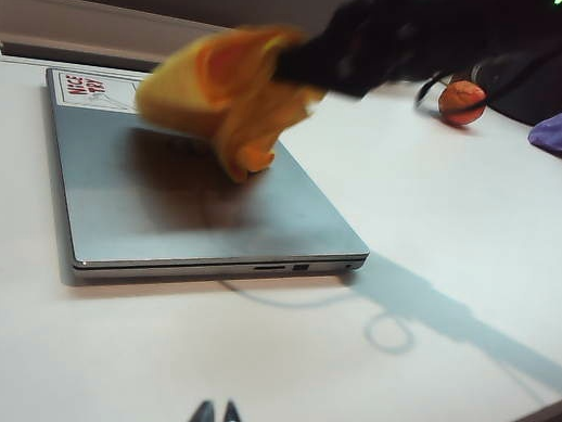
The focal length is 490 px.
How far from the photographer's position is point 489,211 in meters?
0.611

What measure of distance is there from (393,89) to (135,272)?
0.801m

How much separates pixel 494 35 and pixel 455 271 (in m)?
0.229

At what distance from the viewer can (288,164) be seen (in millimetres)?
496

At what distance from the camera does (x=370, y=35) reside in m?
0.320

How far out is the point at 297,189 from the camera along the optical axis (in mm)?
457

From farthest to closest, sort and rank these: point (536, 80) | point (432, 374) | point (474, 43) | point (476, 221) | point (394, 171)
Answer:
1. point (536, 80)
2. point (394, 171)
3. point (476, 221)
4. point (432, 374)
5. point (474, 43)

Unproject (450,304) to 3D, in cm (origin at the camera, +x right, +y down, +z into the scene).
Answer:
(14.1, 7.8, 41.3)

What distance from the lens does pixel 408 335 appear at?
1.183 feet

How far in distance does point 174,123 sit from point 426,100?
718mm

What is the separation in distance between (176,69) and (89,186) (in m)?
0.110

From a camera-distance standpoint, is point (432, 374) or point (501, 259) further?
point (501, 259)

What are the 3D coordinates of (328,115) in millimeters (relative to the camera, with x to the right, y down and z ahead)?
(70, -142, 738)

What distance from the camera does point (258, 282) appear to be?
1.179ft

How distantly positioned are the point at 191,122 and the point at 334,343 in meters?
0.212

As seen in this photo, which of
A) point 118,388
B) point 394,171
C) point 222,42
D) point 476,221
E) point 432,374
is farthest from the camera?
point 394,171

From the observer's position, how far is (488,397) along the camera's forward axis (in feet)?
1.091

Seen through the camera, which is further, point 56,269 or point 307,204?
point 307,204

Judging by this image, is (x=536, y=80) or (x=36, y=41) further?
(x=536, y=80)

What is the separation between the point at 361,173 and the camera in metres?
0.591

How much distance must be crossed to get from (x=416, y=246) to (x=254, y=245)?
0.623 feet

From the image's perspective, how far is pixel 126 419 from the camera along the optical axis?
239 mm

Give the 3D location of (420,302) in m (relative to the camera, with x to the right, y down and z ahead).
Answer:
(0.113, 0.074, 0.403)
